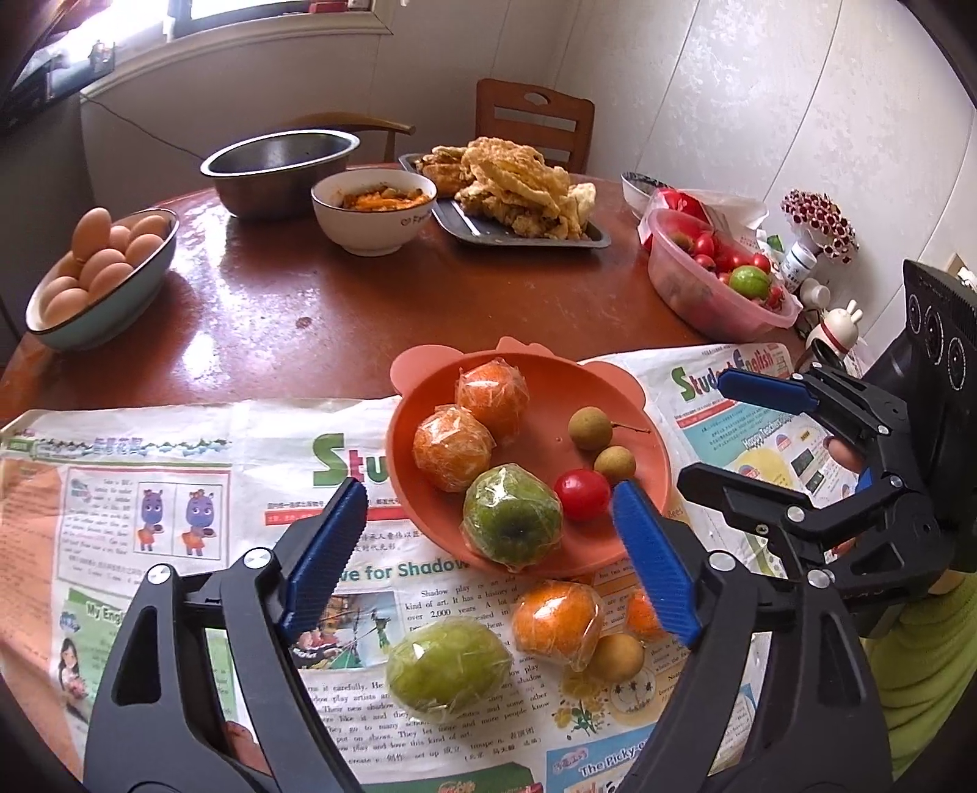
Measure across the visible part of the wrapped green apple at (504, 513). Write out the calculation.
True size: about 4.4 cm
Edges: (467, 489), (557, 547)
Apparent size = sqrt((557 - 467)^2 + (547 - 489)^2) = 107 px
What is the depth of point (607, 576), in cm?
17.7
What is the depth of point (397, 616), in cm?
14.5
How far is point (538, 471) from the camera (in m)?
0.21
